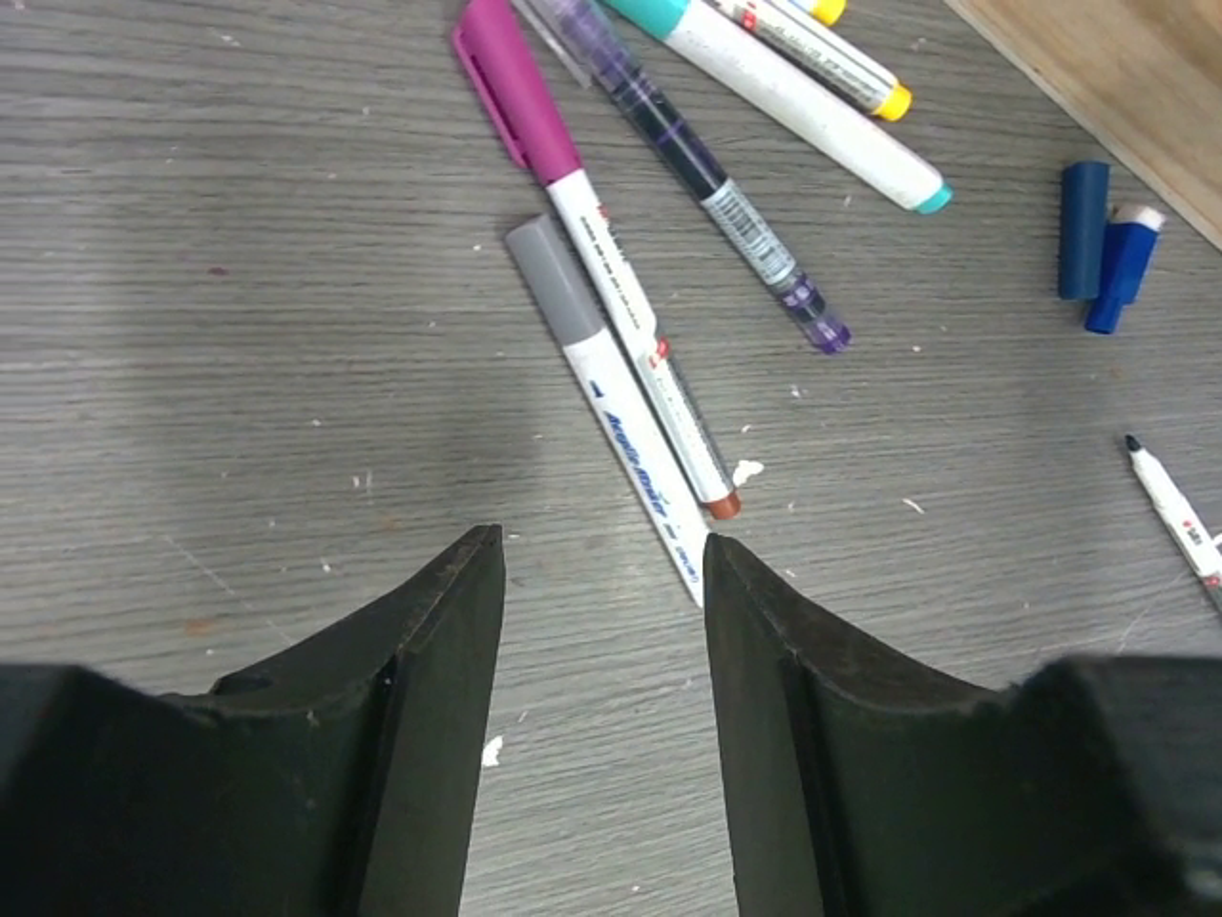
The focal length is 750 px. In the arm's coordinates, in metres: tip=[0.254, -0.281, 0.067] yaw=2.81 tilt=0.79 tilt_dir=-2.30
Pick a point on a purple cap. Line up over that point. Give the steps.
Purple cap: at (489, 46)
Where the gripper would land: (530, 494)
Gap right in the picture ≈ -0.011 m
Gap up in the picture ≈ 0.104 m
Picture right, in the arm's axes = (cos(yaw), sin(yaw)) = (cos(2.81), sin(2.81)) = (-0.946, 0.326)
Picture up, in the arm's axes = (-sin(yaw), cos(yaw)) = (-0.326, -0.946)
Move = gap right × picture right + gap up × picture up = -0.011 × (-0.946, 0.326) + 0.104 × (-0.326, -0.946) = (-0.023, -0.102) m
Target = tip + move = (0.254, -0.281) + (-0.023, -0.102) = (0.231, -0.383) m
Length of the move = √((-0.023)² + (-0.102)²) = 0.105 m
Lined up before the move (within 0.02 m)? 0.105 ≥ 0.02, so no
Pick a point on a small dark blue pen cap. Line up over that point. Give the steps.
Small dark blue pen cap: at (1083, 182)
Where the gripper would land: (530, 494)
Gap right in the picture ≈ 0.172 m
Gap up in the picture ≈ 0.090 m
Picture right, in the arm's axes = (cos(yaw), sin(yaw)) = (cos(2.81), sin(2.81)) = (-0.946, 0.326)
Picture up, in the arm's axes = (-sin(yaw), cos(yaw)) = (-0.326, -0.946)
Move = gap right × picture right + gap up × picture up = 0.172 × (-0.946, 0.326) + 0.090 × (-0.326, -0.946) = (-0.192, -0.029) m
Target = tip + move = (0.254, -0.281) + (-0.192, -0.029) = (0.062, -0.310) m
Length of the move = √((-0.192)² + (-0.029)²) = 0.194 m
Lined up before the move (within 0.02 m)? 0.194 ≥ 0.02, so no
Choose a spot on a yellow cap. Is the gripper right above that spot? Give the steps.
Yellow cap: at (892, 109)
Where the gripper would land: (530, 494)
Gap right in the picture ≈ 0.098 m
Gap up in the picture ≈ 0.102 m
Picture right, in the arm's axes = (cos(yaw), sin(yaw)) = (cos(2.81), sin(2.81)) = (-0.946, 0.326)
Picture up, in the arm's axes = (-sin(yaw), cos(yaw)) = (-0.326, -0.946)
Move = gap right × picture right + gap up × picture up = 0.098 × (-0.946, 0.326) + 0.102 × (-0.326, -0.946) = (-0.126, -0.065) m
Target = tip + move = (0.254, -0.281) + (-0.126, -0.065) = (0.128, -0.346) m
Length of the move = √((-0.126)² + (-0.065)²) = 0.142 m
Lined up (within 0.02 m)? 0.142 ≥ 0.02, so no
